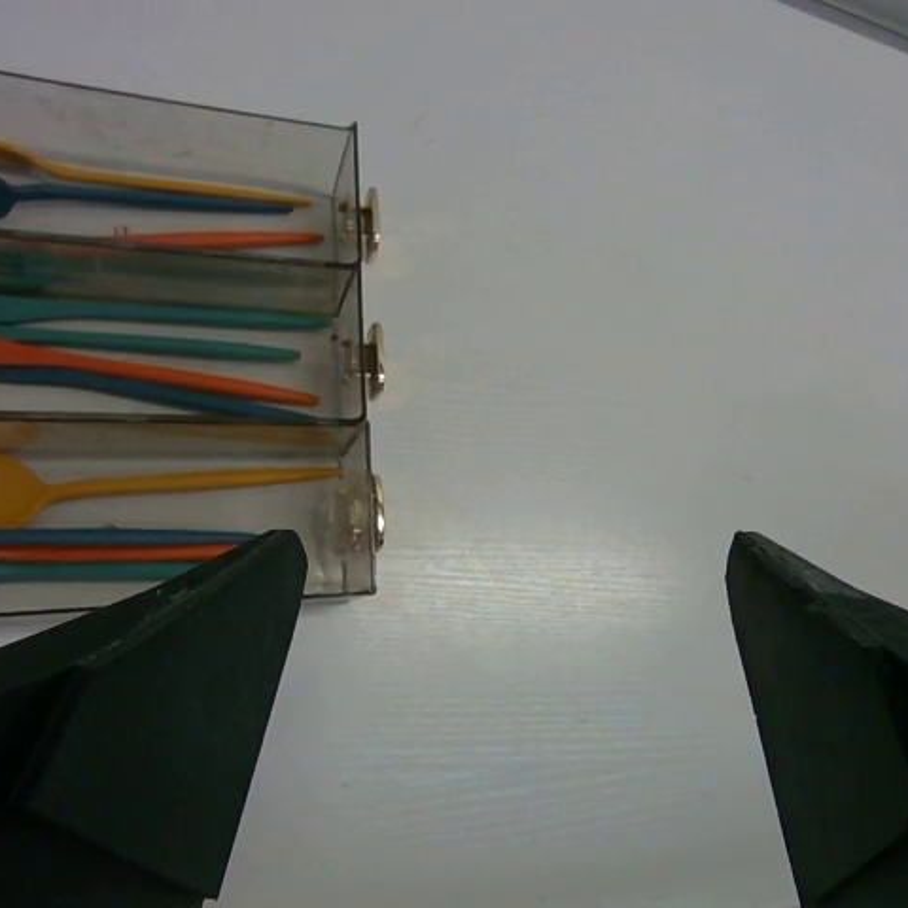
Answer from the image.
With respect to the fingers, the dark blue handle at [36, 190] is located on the left.
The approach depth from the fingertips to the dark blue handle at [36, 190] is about 24.8 centimeters.
